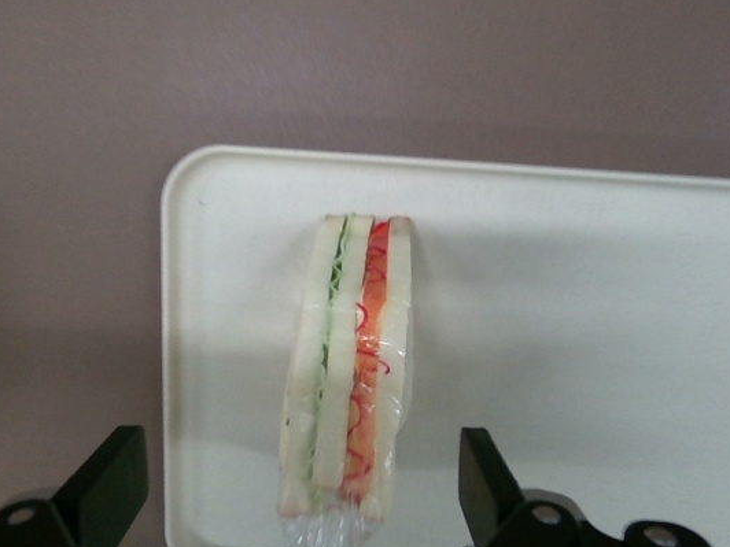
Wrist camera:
1. Looking at this photo, would you say the sandwich at pixel (346, 366) is nearer to the camera than the cream tray at pixel (589, 339)? Format: JSON
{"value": true}
2. Looking at this photo, would you say the point at (729, 165) is nearer to the camera than the point at (375, 311)? Format: JSON
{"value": false}
3. Looking at this photo, would you say the point at (704, 65) is nearer to the camera than the point at (575, 425)? Format: JSON
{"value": true}
4. How far back from the lens is the point at (129, 262) (millimeters)? Format: JSON
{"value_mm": 298}
5. How far off is the point at (34, 220) from whoever took this picture (millimeters)? Format: JSON
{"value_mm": 294}
6. Give the depth of the point at (279, 302) relative to the camera. In millimeters, please. Format: JSON
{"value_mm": 299}
7. Find the real distance, not the image one, between the cream tray at pixel (589, 339) and the sandwich at pixel (346, 366). In millimeters, please. Format: JSON
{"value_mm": 154}
